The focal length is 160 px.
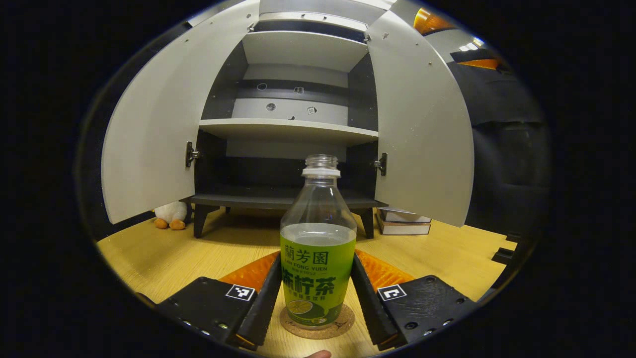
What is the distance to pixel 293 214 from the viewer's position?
0.109m

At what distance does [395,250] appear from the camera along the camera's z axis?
1.170ft

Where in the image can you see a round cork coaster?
(344,324)

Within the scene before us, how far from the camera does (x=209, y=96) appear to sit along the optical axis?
26.5 centimetres

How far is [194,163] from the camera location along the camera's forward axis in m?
0.270

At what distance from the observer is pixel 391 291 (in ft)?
0.206

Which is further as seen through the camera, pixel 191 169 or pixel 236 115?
pixel 236 115

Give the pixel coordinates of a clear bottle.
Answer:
[318,209]

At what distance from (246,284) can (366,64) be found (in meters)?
0.680

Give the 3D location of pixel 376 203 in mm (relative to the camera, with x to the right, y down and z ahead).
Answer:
(137, 59, 378)

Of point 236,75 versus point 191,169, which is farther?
point 236,75

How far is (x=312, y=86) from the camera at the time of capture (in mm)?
566

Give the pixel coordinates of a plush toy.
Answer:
(169, 217)

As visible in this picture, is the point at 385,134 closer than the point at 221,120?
No

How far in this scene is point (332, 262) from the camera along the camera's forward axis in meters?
0.094

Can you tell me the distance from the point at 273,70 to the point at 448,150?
0.715 m

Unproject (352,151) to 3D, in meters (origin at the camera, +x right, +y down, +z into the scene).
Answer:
(0.110, -0.121, 0.553)

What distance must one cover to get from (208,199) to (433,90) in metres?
0.519

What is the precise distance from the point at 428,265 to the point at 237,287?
0.392 metres

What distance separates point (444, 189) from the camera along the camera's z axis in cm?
20.4
